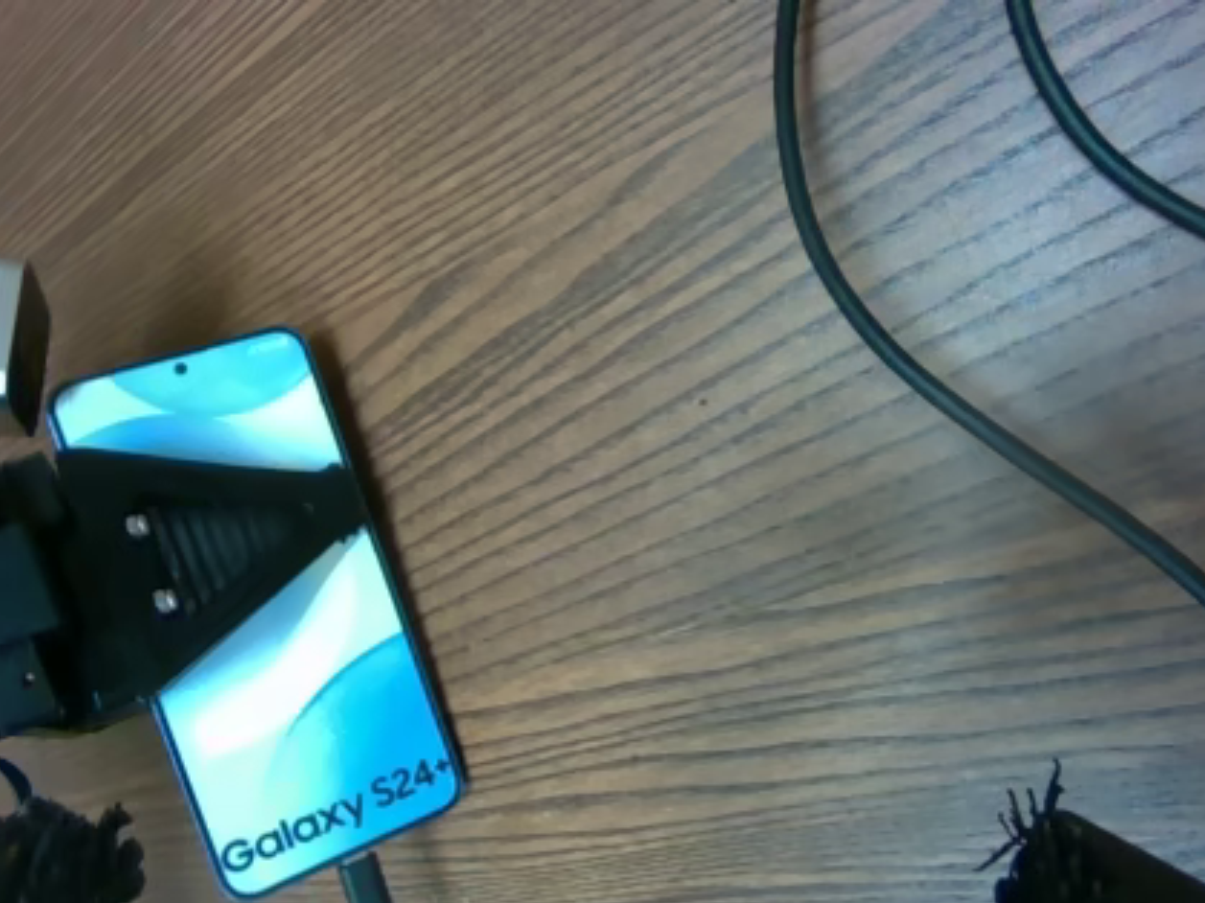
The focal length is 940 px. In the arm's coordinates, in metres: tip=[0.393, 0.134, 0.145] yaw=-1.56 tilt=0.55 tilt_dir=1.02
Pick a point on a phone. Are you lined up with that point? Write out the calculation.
Phone: at (303, 720)
Where the gripper would land: (857, 574)
Error right in the image ≈ -0.152 m
Error up in the image ≈ -0.055 m
Image right, in the arm's axes = (cos(yaw), sin(yaw)) = (cos(-1.56), sin(-1.56)) = (0.011, -1.000)
Image up, in the arm's axes = (-sin(yaw), cos(yaw)) = (1.000, 0.011)
Move = error right × image right + error up × image up = -0.152 × (0.011, -1.000) + (-0.055) × (1.000, 0.011) = (-0.057, 0.151) m
Target = tip + move = (0.393, 0.134) + (-0.057, 0.151) = (0.336, 0.285) m
Distance to move = √((-0.057)² + 0.151²) = 0.161 m
Lined up (within 0.02 m)? 0.161 ≥ 0.02, so no
